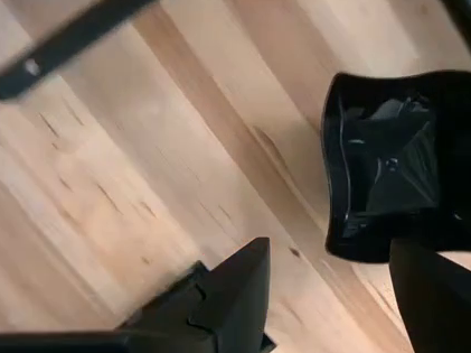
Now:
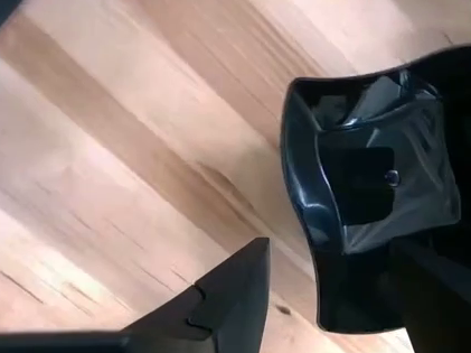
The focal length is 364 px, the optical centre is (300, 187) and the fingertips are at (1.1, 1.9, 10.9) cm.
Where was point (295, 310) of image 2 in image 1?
[303, 254]
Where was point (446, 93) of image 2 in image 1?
[438, 106]
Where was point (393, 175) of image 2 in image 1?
[393, 162]
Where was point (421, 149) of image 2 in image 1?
[417, 146]
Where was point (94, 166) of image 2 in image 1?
[179, 114]
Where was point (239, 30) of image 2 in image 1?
[298, 35]
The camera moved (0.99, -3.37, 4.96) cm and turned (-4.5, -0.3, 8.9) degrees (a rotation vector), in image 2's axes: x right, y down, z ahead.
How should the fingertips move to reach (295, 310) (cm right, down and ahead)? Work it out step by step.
Match in image 1: (303, 254)
Lens distortion: small
Without the rotation = (303, 254) rotated by (4.5, 0.3, -8.9) degrees = (313, 224)
Parallax in y = 224 − 310 = -86 px
Pixels from centre = 224 − 187 = 37 px
Depth = (focal length × move down − pixels from centre × move ahead) / parallax = (364 × (-3.37) − 37 × 4.96) / (-86) = (-1226.68 − 183.52) / (-86) = -1410.2 / (-86) = 16.4 cm
Right of the camera = (x − centre x) × depth / focal length = (295 − 300) × 16.4 / 364 = -0.2 cm
Down from the camera = (y − centre y) × depth / focal length = (310 − 187) × 16.4 / 364 = 5.5 cm
Offset = (right, down, depth) − fingertips = (-0.2, 5.5, 16.4) − (1.1, 1.9, 10.9) = (-1.3, 3.6, 5.5) cm
Between the fingers? no
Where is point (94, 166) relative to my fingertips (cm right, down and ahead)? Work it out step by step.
Match in image 1: (179, 114)
Lens distortion: small
Without the rotation = (179, 114) rotated by (4.5, 0.3, -8.9) degrees = (167, 104)
Parallax in x = 167 − 94 = 73 px
Pixels from centre = 167 − 300 = -133 px
Depth = (focal length × move right − pixels from centre × move ahead) / parallax = (364 × 0.99 − (-133) × 4.96) / 73 = (360.36 − (-659.68)) / 73 = 1020.04 / 73 = 14.0 cm
Right of the camera = (x − centre x) × depth / focal length = (94 − 300) × 14.0 / 364 = -7.9 cm
Down from the camera = (y − centre y) × depth / focal length = (166 − 187) × 14.0 / 364 = -0.8 cm
Offset = (right, down, depth) − fingertips = (-7.9, -0.8, 14.0) − (1.1, 1.9, 10.9) = (-9.0, -2.7, 3.1) cm
Between the fingers? no
